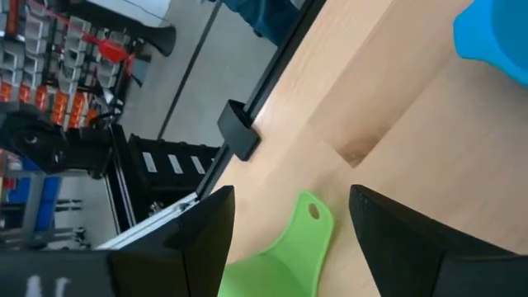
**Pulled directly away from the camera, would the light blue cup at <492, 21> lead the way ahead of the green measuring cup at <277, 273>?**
no

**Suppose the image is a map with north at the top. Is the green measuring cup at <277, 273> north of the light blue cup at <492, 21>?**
no

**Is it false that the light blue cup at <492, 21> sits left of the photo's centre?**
yes

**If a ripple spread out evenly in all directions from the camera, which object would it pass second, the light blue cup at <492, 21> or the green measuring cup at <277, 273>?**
the green measuring cup

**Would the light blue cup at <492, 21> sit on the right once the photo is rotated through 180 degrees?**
no

